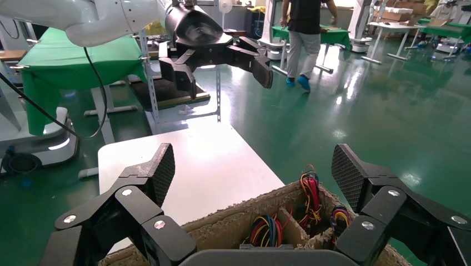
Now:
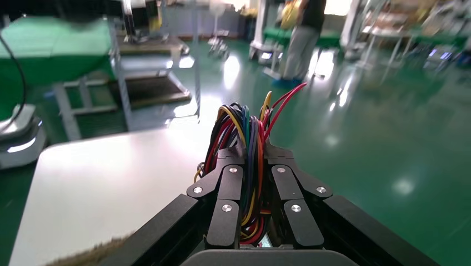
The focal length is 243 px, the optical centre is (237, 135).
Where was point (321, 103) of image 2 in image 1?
[329, 97]
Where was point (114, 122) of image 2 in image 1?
[137, 121]
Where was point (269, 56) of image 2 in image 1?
[278, 51]
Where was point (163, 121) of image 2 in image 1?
[186, 119]
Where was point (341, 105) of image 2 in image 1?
[348, 99]
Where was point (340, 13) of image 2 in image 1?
[348, 5]
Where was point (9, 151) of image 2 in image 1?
[50, 149]
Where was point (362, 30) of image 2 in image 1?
[370, 23]
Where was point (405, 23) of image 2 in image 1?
[412, 14]
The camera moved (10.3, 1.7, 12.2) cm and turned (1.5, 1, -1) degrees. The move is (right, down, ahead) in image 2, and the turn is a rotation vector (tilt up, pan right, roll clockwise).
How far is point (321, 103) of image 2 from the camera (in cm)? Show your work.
Match in image 1: (329, 97)
Lens distortion: small
Without the rotation = (329, 97) rotated by (-1.5, -1, 1) degrees = (324, 105)
Parallax in x = 324 - 321 = 3 px, too small to triangulate
Depth by eye ≈ 284.2 cm
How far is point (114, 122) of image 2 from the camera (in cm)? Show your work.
Match in image 1: (137, 121)
Lens distortion: small
Without the rotation = (137, 121) rotated by (-1.5, -1, 1) degrees = (132, 126)
Parallax in x = 132 - 114 = 18 px
Pixels from centre = 132 - 237 = -105 px
Depth = (focal length × move right - pixels from centre × move ahead) / parallax = (243 × 10.3 - (-105) × 12.2) / 18 = (2502.9 - (-1281)) / 18 = 3783.9 / 18 = 210.2 cm
